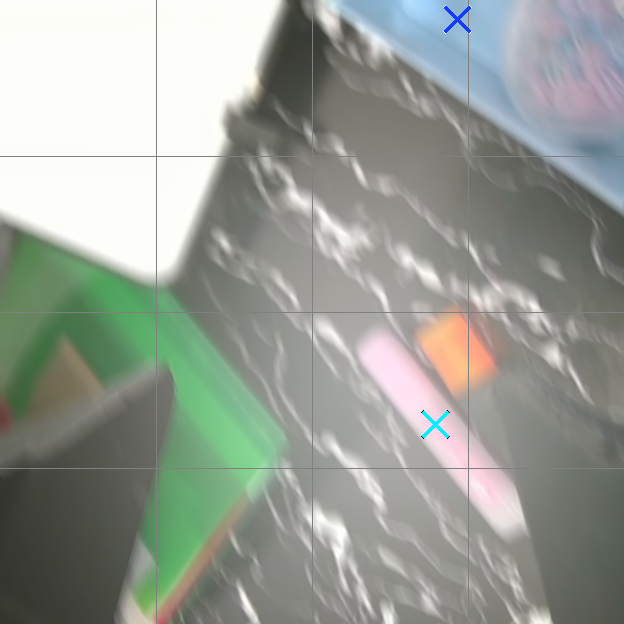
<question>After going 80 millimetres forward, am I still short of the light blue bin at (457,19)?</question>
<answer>yes</answer>
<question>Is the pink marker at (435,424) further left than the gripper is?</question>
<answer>no</answer>
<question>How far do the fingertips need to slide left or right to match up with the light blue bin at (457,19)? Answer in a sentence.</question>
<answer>For the fingers to line up with the light blue bin at (457,19), the hand should shift 52 millimetres to the right.</answer>
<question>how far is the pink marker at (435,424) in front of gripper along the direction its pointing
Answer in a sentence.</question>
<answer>The fingertips would draw level with the pink marker at (435,424) after a forward move of 57 millimetres.</answer>
